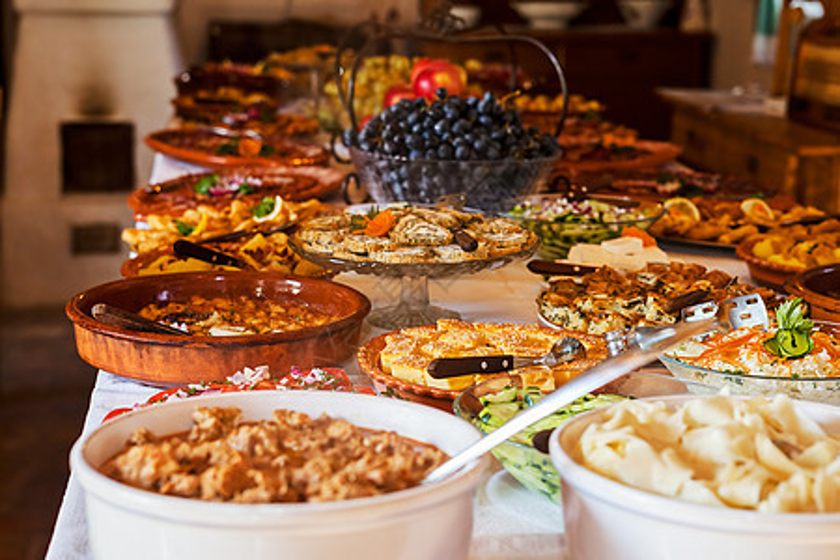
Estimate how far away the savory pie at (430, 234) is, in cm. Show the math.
Edges: (294, 234), (535, 234)
Physical size across the view ≈ 32.6 cm
Size in pixels = 535 - 294 = 241 px
Focal length ≈ 1130 px
Depth = focal length · physical size / size in pixels = 1130 · 32.6 / 241 = 152.9 cm
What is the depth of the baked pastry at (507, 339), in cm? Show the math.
Edges: (384, 342), (604, 356)
Physical size across the view ≈ 24.4 cm
Size in pixels = √((604 - 384)² + (356 - 342)²) = 220 px
Depth = focal length · physical size / size in pixels = 1130 · 24.4 / 220 = 125.3 cm
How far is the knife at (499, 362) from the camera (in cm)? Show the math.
Edges: (427, 373), (585, 348)
Physical size across the view ≈ 16.6 cm
Size in pixels = √((585 - 427)² + (373 - 348)²) = 160 px
Depth = focal length · physical size / size in pixels = 1130 · 16.6 / 160 = 117.2 cm
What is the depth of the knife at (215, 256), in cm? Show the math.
Edges: (172, 246), (248, 265)
Physical size across the view ≈ 11.7 cm
Size in pixels = √((248 - 172)² + (265 - 246)²) = 78 px
Depth = focal length · physical size / size in pixels = 1130 · 11.7 / 78 = 169.5 cm
